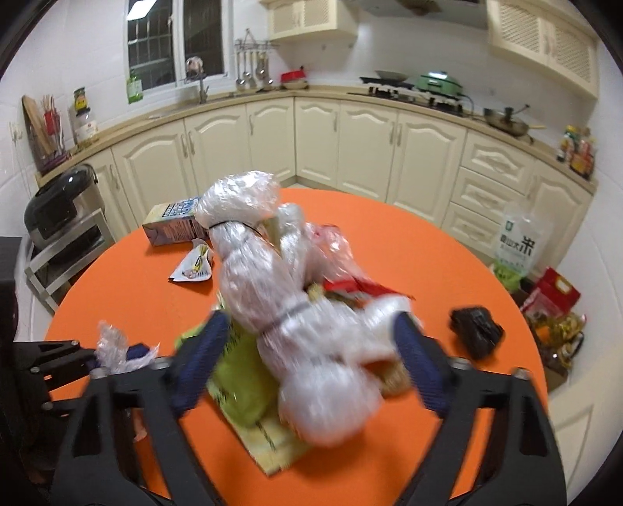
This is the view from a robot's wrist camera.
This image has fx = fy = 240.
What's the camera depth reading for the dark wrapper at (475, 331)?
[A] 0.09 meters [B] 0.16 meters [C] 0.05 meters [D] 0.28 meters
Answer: B
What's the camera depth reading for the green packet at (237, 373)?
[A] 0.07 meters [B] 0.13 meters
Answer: B
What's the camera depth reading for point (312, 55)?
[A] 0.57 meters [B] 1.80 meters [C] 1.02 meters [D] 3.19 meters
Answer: B
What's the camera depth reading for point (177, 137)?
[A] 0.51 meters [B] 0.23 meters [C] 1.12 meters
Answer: C
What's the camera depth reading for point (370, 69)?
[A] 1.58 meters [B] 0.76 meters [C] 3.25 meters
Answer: A
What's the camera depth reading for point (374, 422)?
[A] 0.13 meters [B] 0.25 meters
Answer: A
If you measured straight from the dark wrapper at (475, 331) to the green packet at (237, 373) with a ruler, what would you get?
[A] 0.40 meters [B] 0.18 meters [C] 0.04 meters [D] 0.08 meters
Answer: B
